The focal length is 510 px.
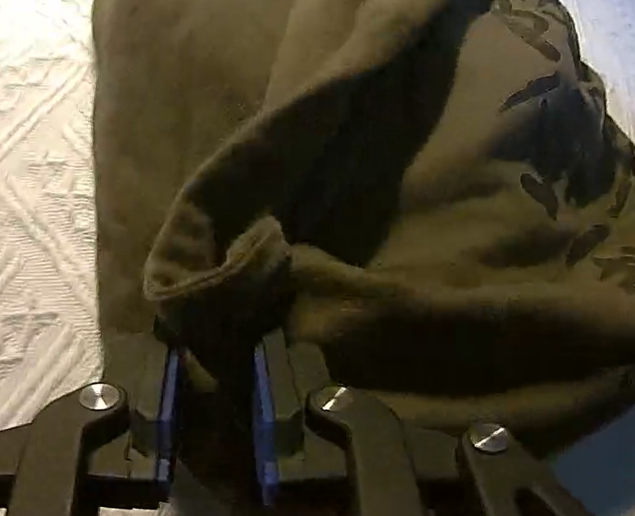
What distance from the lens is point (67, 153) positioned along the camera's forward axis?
153 mm

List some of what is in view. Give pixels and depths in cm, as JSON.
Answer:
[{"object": "dark garment", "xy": [383, 90], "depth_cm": 15.0}]

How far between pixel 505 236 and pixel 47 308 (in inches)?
5.52

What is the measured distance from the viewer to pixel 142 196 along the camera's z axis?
0.144 meters

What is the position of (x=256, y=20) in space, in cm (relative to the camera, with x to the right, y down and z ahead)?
(-2.1, -8.7, 17.1)

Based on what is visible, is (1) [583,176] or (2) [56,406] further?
(1) [583,176]

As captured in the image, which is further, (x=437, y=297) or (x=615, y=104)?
(x=615, y=104)

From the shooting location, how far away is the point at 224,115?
0.516ft

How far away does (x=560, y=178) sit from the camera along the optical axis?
0.180m

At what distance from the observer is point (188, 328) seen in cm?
10.3

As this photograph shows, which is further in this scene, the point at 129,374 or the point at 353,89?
the point at 353,89

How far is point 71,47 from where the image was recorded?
173 mm

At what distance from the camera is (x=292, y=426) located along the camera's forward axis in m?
0.081

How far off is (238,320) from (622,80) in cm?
30.9

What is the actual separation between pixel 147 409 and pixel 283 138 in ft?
0.250

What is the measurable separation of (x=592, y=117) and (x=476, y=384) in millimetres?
132

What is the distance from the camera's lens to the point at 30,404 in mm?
119

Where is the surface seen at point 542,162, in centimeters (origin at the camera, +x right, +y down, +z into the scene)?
(8.5, -3.2, 17.3)
